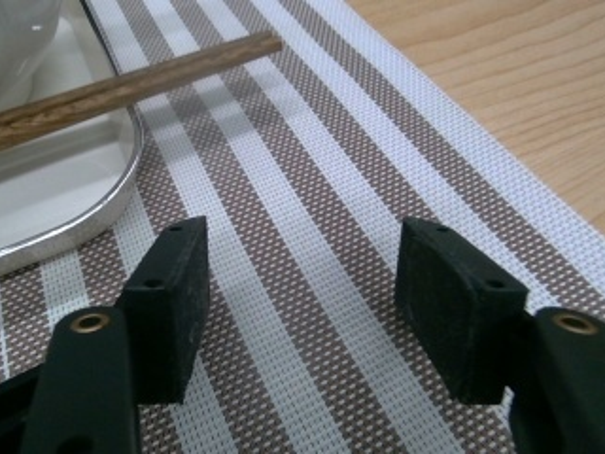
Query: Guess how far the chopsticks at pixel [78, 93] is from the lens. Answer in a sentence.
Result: The depth at the chopsticks at pixel [78, 93] is 4.6 in.
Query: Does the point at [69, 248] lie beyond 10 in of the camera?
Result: no
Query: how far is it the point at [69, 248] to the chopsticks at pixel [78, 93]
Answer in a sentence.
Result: The point at [69, 248] and the chopsticks at pixel [78, 93] sit about 1.9 in from each other.
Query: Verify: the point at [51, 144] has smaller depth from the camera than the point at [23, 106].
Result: no
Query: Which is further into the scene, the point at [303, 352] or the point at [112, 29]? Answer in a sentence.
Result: In terms of distance to the camera, between the point at [303, 352] and the point at [112, 29] the larger belongs to the point at [112, 29].
